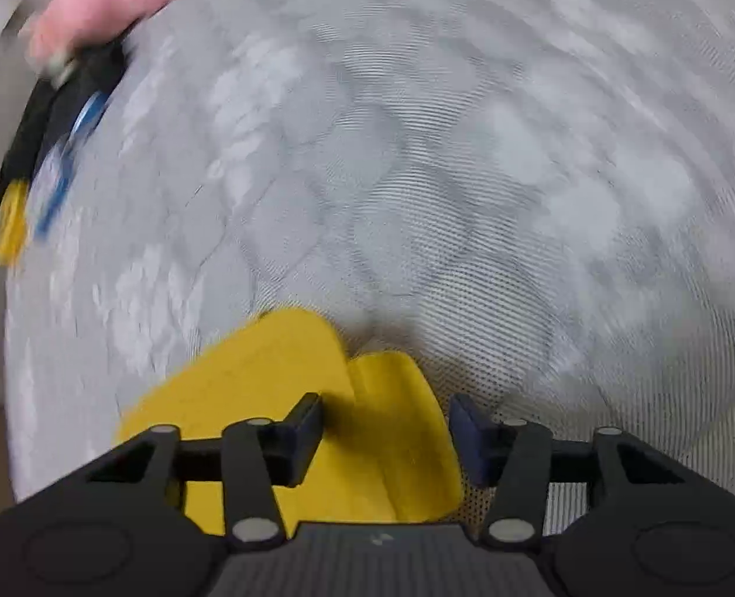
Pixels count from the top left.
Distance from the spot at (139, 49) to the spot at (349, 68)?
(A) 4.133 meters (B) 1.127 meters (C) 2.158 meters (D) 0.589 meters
(D) 0.589 meters

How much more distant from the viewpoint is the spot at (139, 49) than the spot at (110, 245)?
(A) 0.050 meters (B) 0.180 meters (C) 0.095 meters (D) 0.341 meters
(B) 0.180 meters

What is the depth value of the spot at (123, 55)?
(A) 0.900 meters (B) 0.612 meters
(B) 0.612 meters

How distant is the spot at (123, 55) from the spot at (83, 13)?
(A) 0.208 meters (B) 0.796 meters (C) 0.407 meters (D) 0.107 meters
(A) 0.208 meters

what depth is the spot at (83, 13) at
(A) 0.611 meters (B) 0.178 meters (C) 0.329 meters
(A) 0.611 meters

